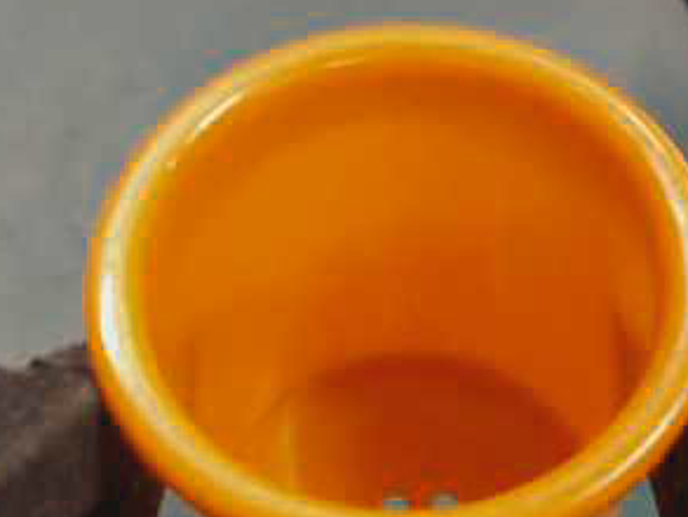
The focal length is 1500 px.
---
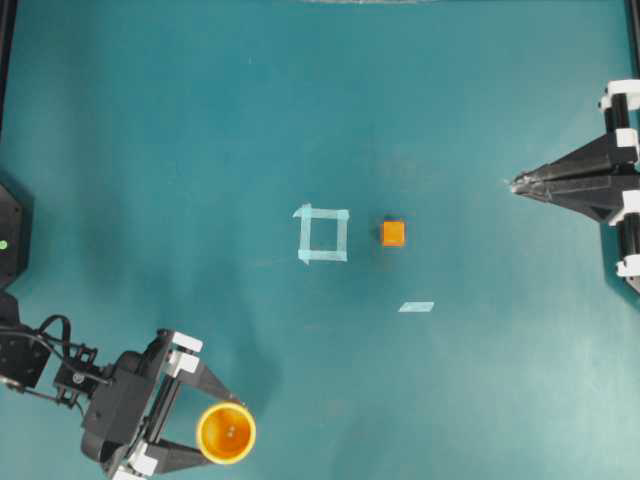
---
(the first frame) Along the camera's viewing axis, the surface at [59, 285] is 0.25 meters out.
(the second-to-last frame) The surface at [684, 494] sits 0.13 meters from the camera.
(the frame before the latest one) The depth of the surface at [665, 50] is 0.27 meters.
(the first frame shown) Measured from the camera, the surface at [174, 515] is 0.23 meters away.
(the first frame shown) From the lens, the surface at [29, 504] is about 0.11 meters away.
